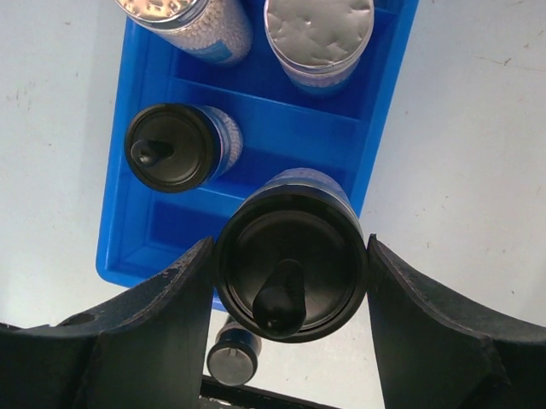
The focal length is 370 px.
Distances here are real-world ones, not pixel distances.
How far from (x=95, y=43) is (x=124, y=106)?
12.6 cm

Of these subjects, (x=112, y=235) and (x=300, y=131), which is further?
(x=300, y=131)

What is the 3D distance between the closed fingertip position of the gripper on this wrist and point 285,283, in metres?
0.038

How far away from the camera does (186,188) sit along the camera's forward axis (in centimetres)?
26.0

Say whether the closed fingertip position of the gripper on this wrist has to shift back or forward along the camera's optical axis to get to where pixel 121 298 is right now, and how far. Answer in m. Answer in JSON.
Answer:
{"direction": "back", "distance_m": 0.060}

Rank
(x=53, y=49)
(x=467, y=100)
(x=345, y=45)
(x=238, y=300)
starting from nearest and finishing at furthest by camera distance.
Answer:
1. (x=238, y=300)
2. (x=345, y=45)
3. (x=467, y=100)
4. (x=53, y=49)

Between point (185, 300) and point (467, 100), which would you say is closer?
point (185, 300)

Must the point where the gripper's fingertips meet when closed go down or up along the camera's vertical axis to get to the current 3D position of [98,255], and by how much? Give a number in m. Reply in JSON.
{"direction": "down", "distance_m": 0.025}

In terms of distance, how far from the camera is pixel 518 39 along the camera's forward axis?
12.36 inches

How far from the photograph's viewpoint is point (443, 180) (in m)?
0.347

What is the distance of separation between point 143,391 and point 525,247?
1.294 feet

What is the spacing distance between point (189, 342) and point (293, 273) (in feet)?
0.132

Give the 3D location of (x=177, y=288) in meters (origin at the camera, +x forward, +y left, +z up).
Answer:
(0.094, 0.024, -0.021)

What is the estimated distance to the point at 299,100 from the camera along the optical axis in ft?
1.125

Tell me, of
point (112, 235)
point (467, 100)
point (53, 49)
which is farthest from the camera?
point (53, 49)

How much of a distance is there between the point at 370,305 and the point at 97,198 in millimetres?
345

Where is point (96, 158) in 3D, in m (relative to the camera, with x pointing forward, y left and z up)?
(0.382, 0.177, 0.046)

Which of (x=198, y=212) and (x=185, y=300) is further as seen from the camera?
(x=198, y=212)

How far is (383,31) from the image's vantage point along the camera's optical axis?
288mm

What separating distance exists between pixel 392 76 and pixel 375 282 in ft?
0.610

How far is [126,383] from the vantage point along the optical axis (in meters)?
0.063

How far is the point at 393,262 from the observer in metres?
0.110

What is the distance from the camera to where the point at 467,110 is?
1.087 feet

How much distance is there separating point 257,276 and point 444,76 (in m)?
0.287

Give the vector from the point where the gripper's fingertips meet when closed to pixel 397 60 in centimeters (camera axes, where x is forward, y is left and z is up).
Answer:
(10.3, -7.9, 11.8)

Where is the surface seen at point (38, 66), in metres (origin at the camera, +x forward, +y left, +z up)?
(0.369, 0.227, 0.134)

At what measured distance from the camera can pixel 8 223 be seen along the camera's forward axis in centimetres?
40.8
